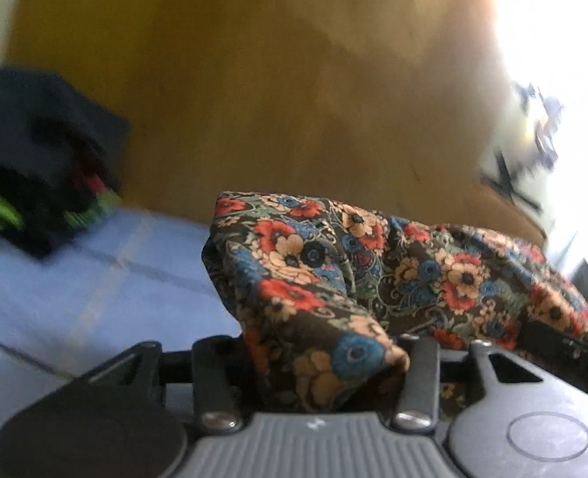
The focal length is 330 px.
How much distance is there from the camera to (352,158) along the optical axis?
0.481m

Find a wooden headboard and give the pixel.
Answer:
(286, 95)

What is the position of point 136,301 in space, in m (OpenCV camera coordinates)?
(-0.153, 0.060, 0.290)

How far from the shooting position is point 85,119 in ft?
0.970

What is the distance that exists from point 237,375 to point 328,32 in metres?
0.432

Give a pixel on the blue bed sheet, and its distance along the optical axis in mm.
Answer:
(86,276), 280 mm

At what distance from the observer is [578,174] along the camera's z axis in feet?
1.881

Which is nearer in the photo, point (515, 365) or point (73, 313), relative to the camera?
point (515, 365)

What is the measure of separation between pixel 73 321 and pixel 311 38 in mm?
423

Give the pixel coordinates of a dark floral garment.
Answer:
(396, 276)

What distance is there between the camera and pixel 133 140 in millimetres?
407

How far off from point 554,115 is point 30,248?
866mm

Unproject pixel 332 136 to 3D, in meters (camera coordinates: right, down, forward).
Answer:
(0.054, -0.148, 0.459)

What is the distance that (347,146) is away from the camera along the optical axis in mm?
471

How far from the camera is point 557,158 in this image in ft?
1.795

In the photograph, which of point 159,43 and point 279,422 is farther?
point 159,43

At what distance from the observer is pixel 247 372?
0.096 m

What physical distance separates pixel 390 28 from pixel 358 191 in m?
0.257

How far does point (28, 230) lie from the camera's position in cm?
24.6

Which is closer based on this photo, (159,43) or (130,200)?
(159,43)
